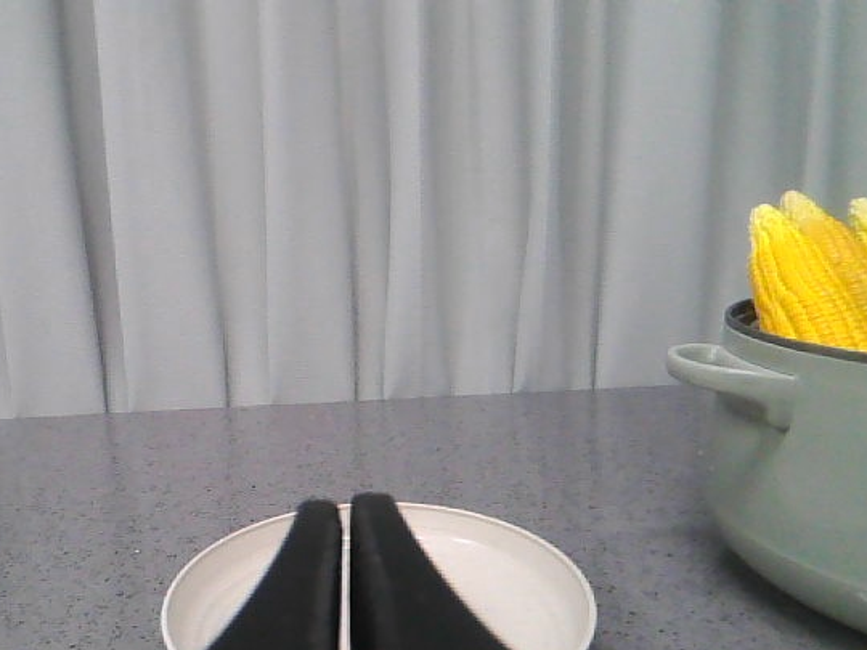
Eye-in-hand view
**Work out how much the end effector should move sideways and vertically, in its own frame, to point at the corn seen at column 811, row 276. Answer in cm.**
right 24.6 cm, down 4.5 cm

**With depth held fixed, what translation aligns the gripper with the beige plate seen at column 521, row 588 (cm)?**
right 9.1 cm, down 18.0 cm

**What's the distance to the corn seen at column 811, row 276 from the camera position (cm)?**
41.5 cm

